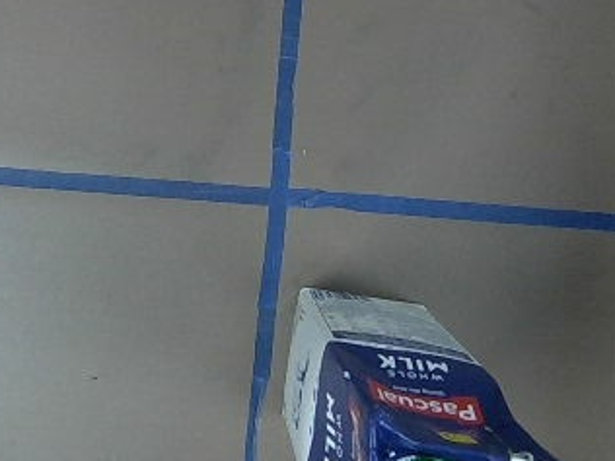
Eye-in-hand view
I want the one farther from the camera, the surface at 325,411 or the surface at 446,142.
the surface at 446,142
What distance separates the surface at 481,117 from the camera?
approx. 50.9 centimetres
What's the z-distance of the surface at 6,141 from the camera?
approx. 47.7 centimetres
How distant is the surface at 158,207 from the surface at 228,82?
approx. 7.9 centimetres
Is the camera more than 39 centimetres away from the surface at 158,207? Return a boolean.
true
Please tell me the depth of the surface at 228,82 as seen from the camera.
approx. 48.8 centimetres
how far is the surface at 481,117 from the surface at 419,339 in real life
approx. 14.6 centimetres
